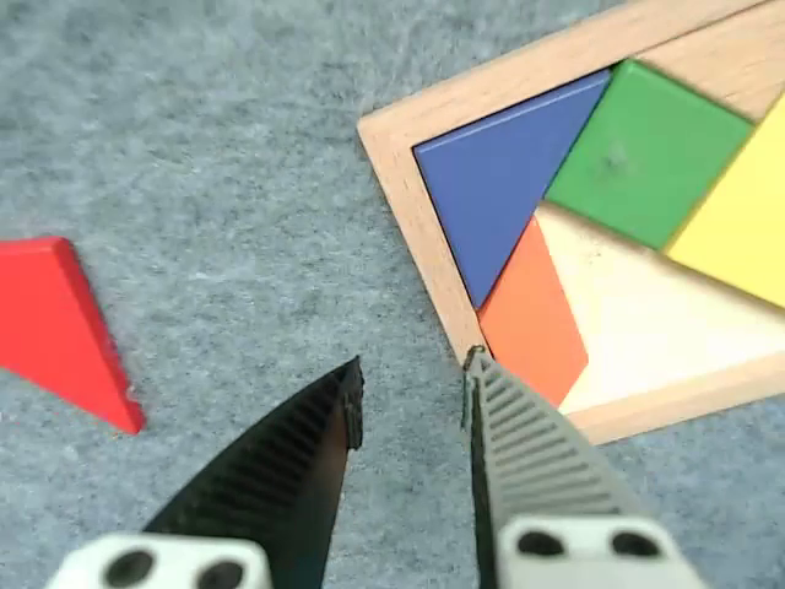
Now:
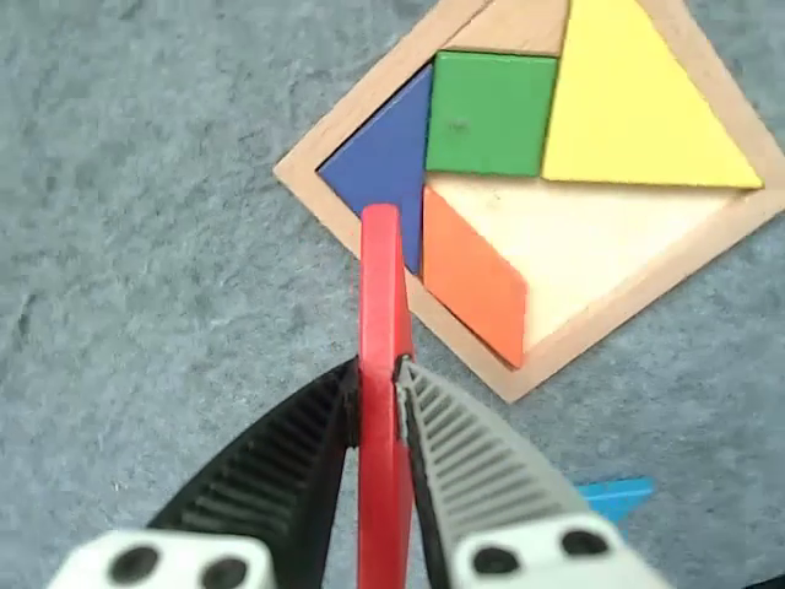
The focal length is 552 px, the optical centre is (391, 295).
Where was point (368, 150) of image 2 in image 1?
[487, 147]
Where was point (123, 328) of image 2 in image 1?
[75, 242]
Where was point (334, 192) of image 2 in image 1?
[423, 181]
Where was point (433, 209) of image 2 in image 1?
[528, 242]
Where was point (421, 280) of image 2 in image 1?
[478, 314]
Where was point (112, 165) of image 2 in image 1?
[135, 31]
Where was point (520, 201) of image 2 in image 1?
[621, 266]
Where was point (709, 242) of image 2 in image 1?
out of view
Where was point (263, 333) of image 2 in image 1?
[259, 306]
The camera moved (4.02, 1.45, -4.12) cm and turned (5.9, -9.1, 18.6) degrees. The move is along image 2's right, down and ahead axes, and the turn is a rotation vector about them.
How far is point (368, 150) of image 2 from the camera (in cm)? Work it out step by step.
In image 1: (487, 147)
Lens distortion: small
Without the rotation = (487, 147) rotated by (-5.9, 9.1, -18.6) degrees = (531, 165)
Shift in x = 531 - 368 = 163 px
Pixels from centre = 531 - 391 = 140 px
Depth = (focal length * move right - pixels from centre * move ahead) / shift = (552 * 4.02 - 140 * (-4.12)) / 163 = (2219.04 - (-576.8)) / 163 = 2795.84 / 163 = 17.2 cm
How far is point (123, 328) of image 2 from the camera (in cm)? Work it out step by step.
In image 1: (75, 242)
Lens distortion: small
Without the rotation = (75, 242) rotated by (-5.9, 9.1, -18.6) degrees = (189, 383)
Shift in x = 189 - 123 = 66 px
Pixels from centre = 189 - 391 = -202 px
Depth = (focal length * move right - pixels from centre * move ahead) / shift = (552 * 4.02 - (-202) * (-4.12)) / 66 = (2219.04 - 832.24) / 66 = 1386.8 / 66 = 21.0 cm
